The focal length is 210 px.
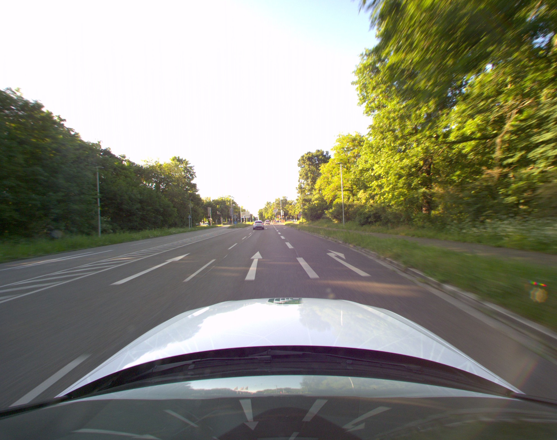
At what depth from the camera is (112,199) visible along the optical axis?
29775 mm

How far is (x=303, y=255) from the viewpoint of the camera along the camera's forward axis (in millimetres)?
8902

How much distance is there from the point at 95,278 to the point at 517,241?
13640mm

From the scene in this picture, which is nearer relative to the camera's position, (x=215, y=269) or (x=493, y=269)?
(x=493, y=269)

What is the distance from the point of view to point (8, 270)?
817 centimetres

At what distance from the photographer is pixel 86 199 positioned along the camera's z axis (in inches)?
834

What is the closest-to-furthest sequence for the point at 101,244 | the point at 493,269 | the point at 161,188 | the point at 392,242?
the point at 493,269 < the point at 392,242 < the point at 101,244 < the point at 161,188

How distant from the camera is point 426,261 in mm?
5337

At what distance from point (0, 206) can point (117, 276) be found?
18809mm

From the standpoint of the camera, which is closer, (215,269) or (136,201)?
(215,269)

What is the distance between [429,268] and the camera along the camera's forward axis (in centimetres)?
526

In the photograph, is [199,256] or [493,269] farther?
[199,256]

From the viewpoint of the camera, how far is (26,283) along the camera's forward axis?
558cm

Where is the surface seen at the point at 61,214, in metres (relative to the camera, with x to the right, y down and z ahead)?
(-20.54, -0.43, 19.34)

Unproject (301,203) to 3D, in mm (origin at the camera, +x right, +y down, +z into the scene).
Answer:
(5508, -4348, 60110)

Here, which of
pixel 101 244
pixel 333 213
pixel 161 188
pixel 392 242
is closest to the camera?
pixel 392 242

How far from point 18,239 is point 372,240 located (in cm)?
2622

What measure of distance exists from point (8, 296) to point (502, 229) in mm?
15253

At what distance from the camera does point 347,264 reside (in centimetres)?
708

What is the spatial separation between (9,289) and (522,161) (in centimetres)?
2218

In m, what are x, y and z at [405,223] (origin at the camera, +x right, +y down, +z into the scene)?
(9.72, 0.38, 16.43)

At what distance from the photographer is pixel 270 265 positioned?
7116 mm

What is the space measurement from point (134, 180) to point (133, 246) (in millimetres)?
28731
